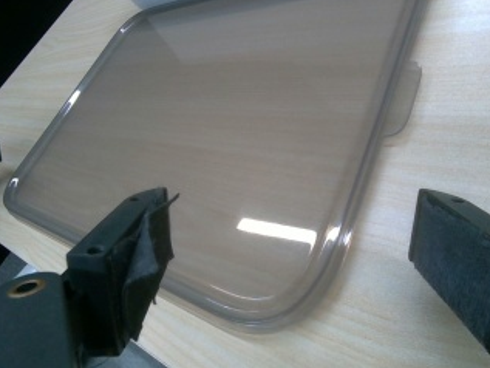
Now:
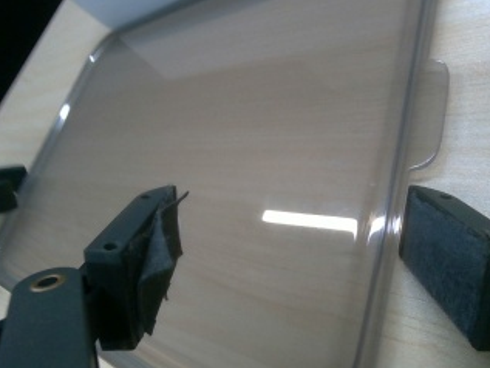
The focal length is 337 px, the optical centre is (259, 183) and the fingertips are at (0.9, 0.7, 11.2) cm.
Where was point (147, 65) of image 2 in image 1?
[167, 48]
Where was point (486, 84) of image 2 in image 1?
[452, 81]
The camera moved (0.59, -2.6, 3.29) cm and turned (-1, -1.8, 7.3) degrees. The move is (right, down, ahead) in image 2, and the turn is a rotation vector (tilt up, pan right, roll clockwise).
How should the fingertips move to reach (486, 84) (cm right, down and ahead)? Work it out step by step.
Same point in image 1: (452, 81)
Lens distortion: small
Corrected for the turn = (452, 81) rotated by (1, 1.8, -7.3) degrees = (452, 48)
Disparity in y = 48 − 84 = -36 px
Pixels from centre = 48 − 183 = -135 px
Depth = (focal length × move down − pixels from centre × move ahead) / disparity = (337 × (-2.6) − (-135) × 3.29) / (-36) = (-876.2 − (-444.15)) / (-36) = -432.05 / (-36) = 12.0 cm
Right of the camera = (x − centre x) × depth / focal length = (486 − 259) × 12.0 / 337 = 8.1 cm
Down from the camera = (y − centre y) × depth / focal length = (84 − 183) × 12.0 / 337 = -3.5 cm
From the fingertips = (right, down, depth) − fingertips = (8.1, -3.5, 12.0) − (0.9, 0.7, 11.2) = (7.2, -4.2, 0.8) cm
If I closed now, would that point be between the fingertips? no
